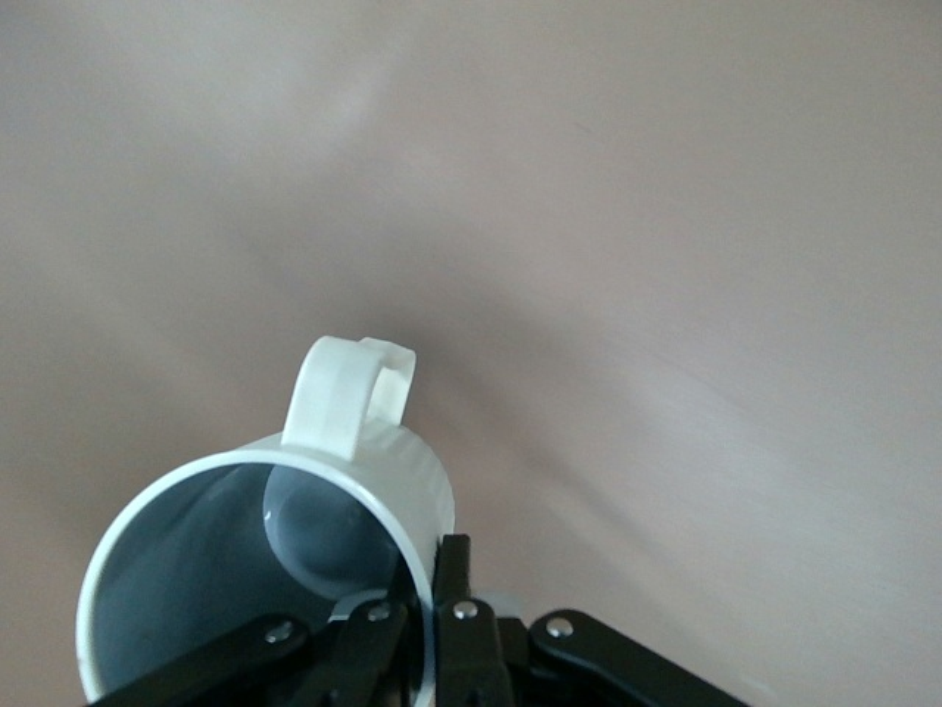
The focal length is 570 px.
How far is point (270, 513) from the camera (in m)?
0.208
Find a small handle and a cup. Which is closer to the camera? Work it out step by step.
Small handle: at (351, 382), depth ~ 14.4 cm
Cup: at (299, 522), depth ~ 20.8 cm
Compare the depths: 14.4 < 20.8
Answer: small handle
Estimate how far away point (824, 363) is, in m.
0.267
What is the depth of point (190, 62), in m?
0.329
